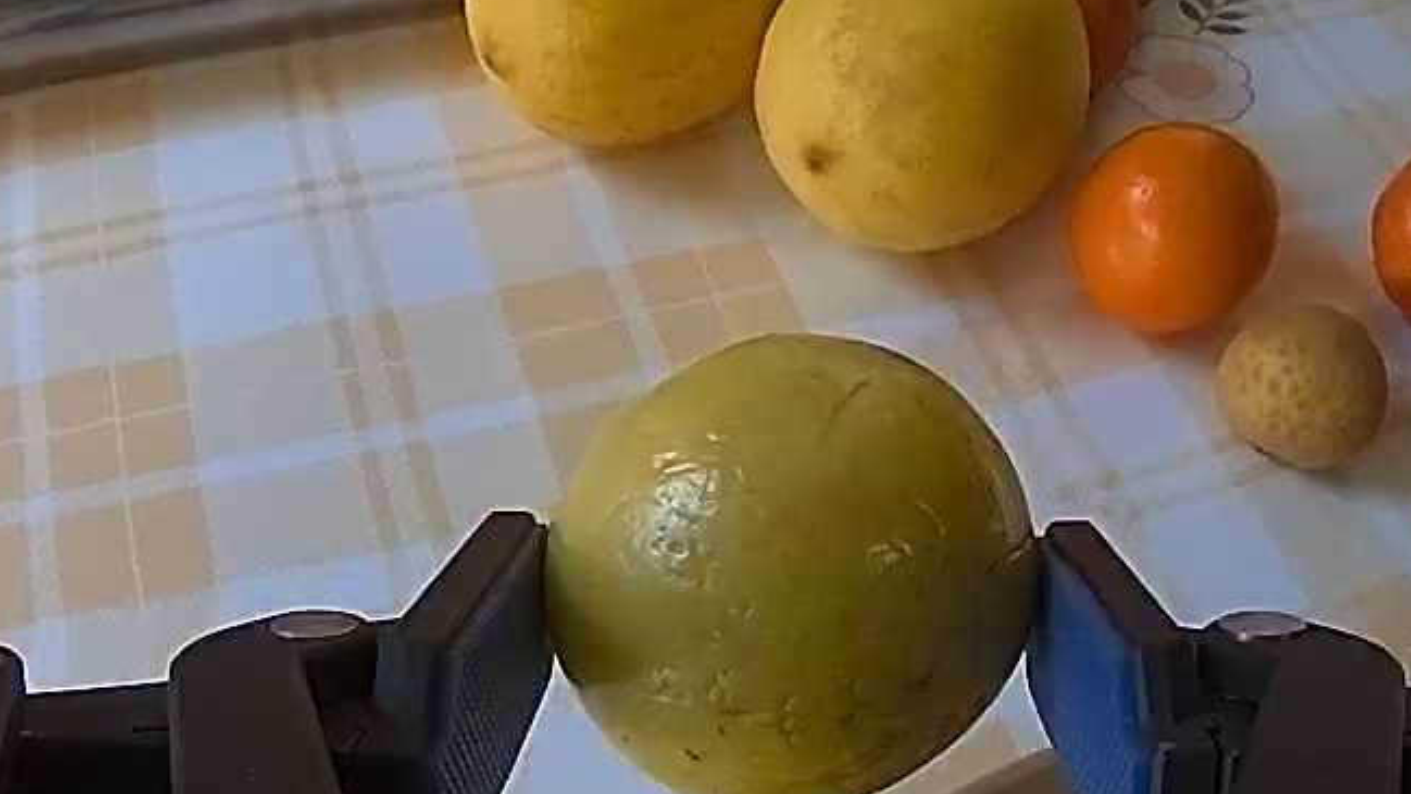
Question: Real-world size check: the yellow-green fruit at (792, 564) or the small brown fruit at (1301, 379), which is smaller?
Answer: the small brown fruit

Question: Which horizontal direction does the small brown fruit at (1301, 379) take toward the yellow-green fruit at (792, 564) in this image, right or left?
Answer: left

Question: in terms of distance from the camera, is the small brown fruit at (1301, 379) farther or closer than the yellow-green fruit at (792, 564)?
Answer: farther

